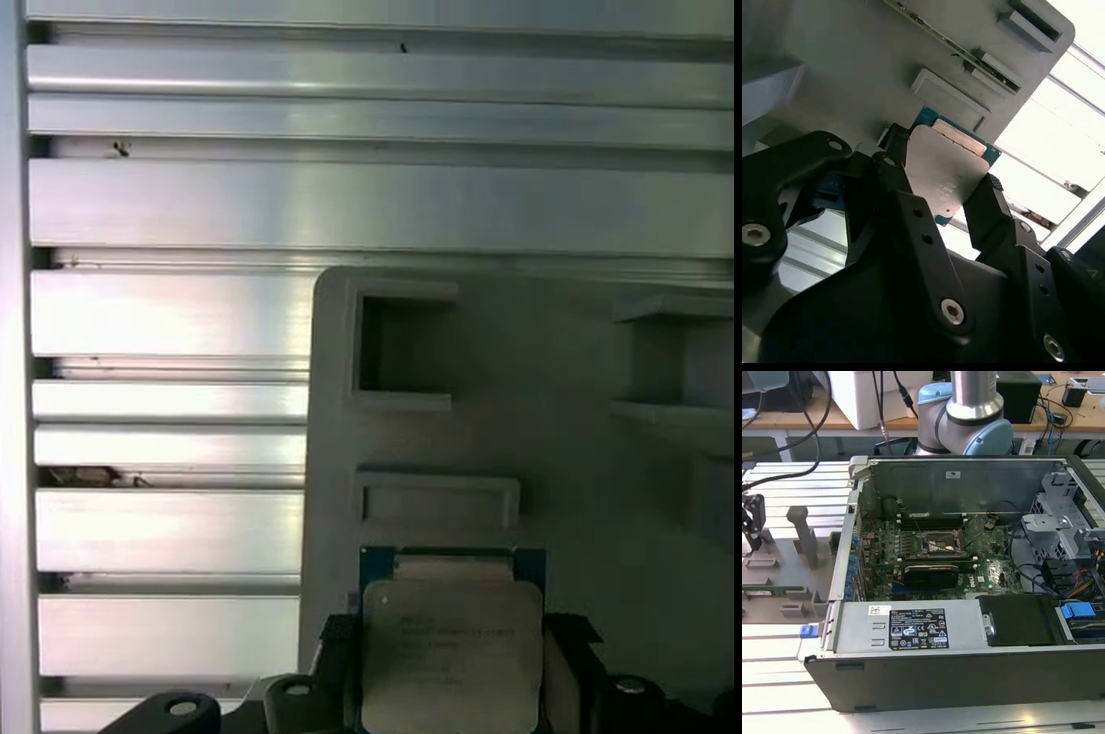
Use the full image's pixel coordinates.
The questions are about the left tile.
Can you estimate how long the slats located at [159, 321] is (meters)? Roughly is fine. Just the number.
0.10
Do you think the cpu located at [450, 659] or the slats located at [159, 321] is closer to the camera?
cpu
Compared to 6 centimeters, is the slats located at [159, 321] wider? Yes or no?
No
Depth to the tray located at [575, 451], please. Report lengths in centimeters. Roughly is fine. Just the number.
23
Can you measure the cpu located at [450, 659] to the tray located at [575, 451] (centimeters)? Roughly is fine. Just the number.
10
